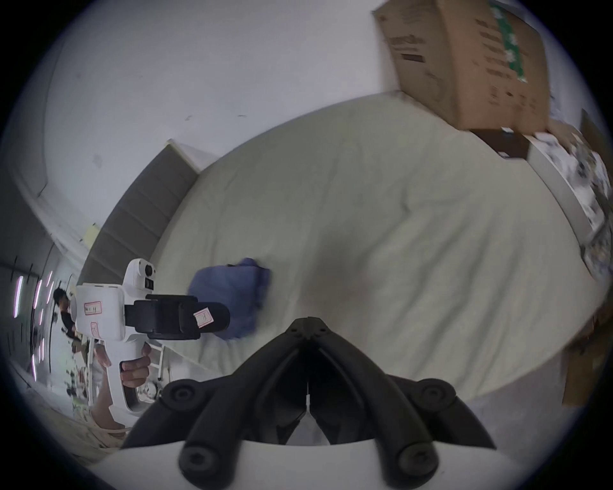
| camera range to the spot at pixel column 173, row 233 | 0.756 metres |
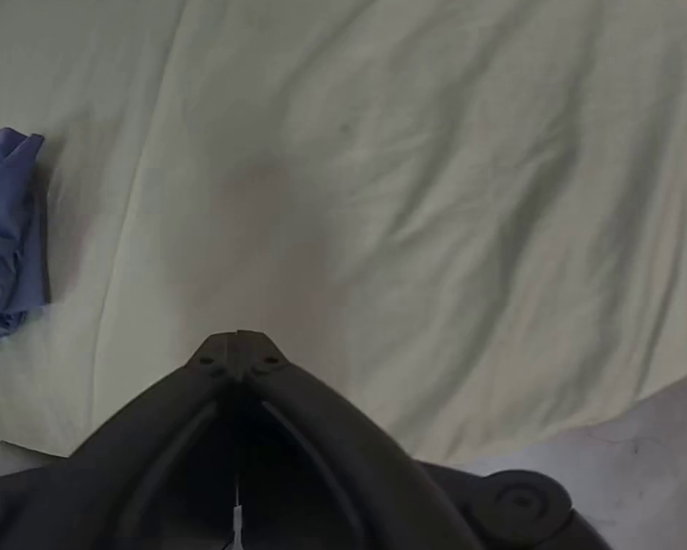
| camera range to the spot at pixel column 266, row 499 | 0.092 metres |
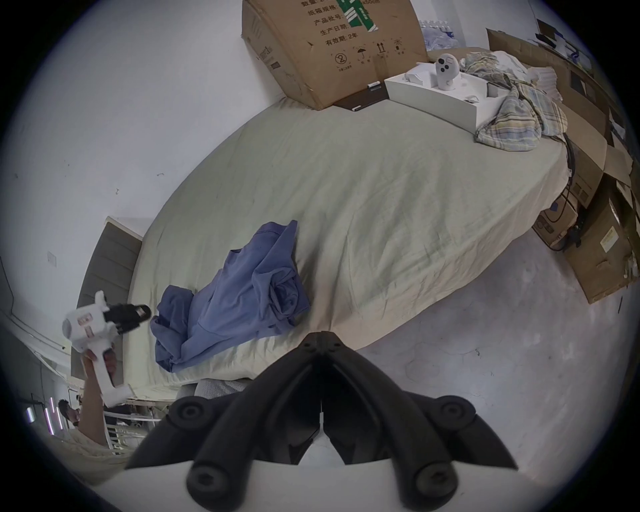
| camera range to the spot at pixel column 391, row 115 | 0.345 metres |
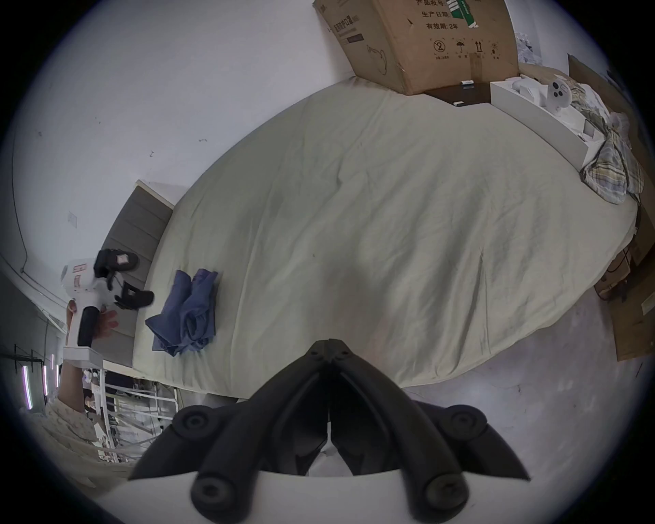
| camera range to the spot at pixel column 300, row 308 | 0.250 metres |
